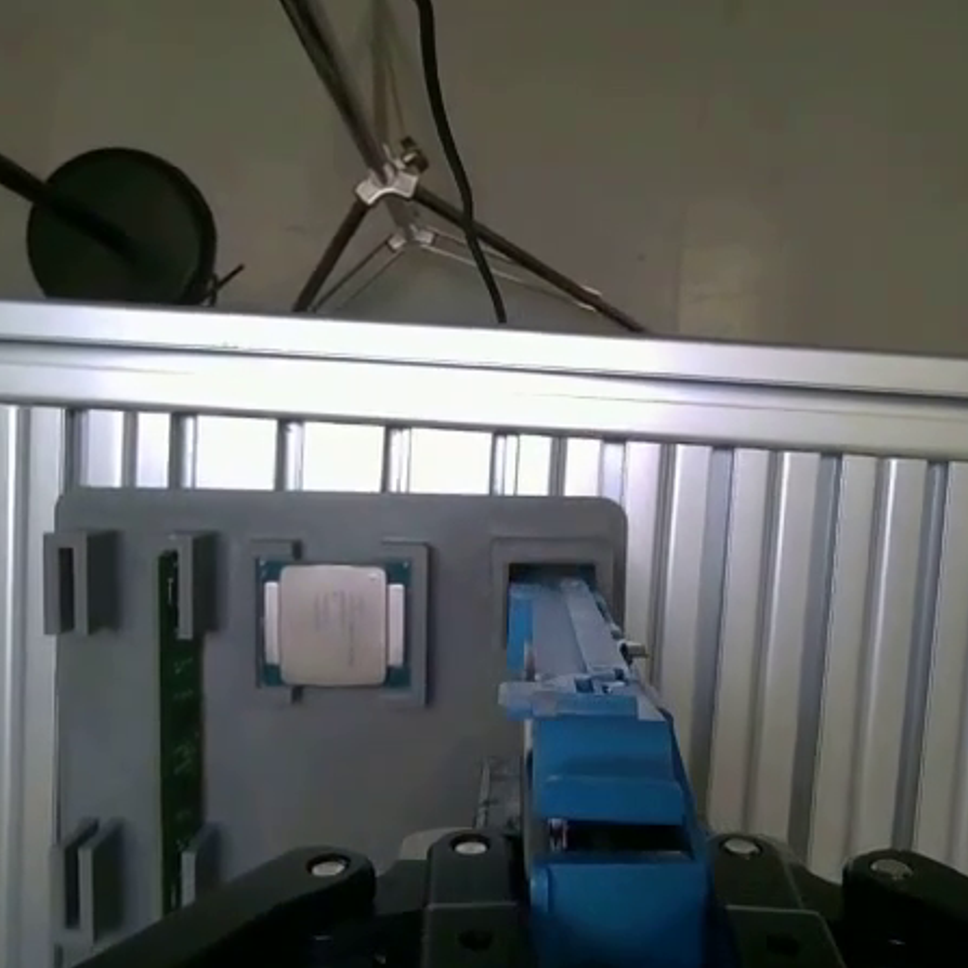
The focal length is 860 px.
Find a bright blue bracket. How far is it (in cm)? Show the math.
Pixel: (616, 839)
Endpoints: (528, 808), (686, 785)
Span in the image = sqrt((686 - 528)^2 + (808 - 785)^2) = 160 px
Real span: about 2.2 cm
Distance from the camera = focal length * real span / span in the image = 860 * 2.2 / 160 = 11.8 cm
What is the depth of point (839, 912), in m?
0.11
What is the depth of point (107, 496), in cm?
30.2
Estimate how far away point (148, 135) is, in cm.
109.4
